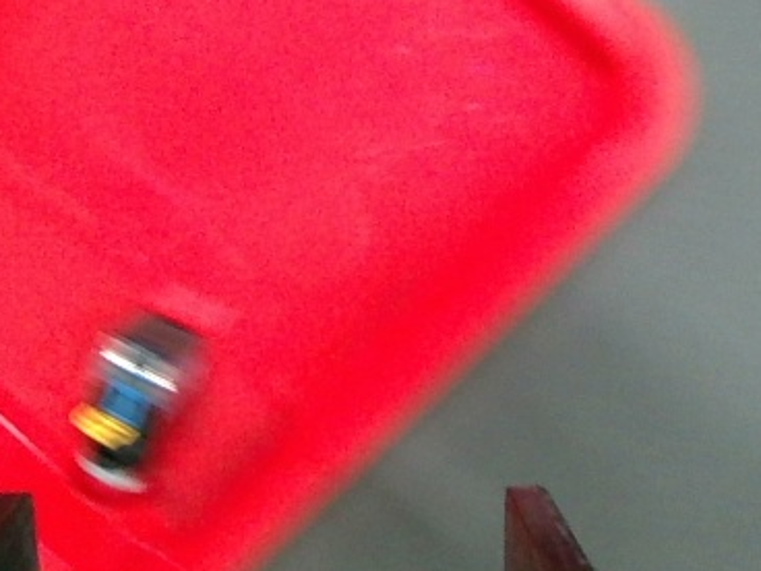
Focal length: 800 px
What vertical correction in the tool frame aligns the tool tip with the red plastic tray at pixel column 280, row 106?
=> 100 millimeters up.
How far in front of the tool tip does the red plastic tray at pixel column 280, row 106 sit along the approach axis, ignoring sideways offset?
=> 152 millimeters.
